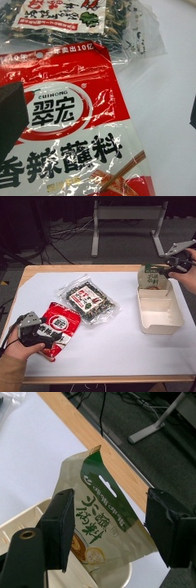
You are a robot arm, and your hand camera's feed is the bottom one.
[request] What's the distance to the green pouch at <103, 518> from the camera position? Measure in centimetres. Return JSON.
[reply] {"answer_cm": 19.4}
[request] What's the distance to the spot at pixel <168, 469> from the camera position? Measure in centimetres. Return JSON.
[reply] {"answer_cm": 148.5}
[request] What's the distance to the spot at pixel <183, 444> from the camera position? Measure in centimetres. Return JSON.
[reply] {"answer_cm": 170.6}
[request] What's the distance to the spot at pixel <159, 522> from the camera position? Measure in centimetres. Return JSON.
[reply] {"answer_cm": 8.5}
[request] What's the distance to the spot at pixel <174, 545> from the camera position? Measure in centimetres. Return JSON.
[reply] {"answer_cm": 7.3}
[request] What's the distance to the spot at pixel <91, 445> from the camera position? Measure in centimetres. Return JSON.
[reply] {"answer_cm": 40.2}
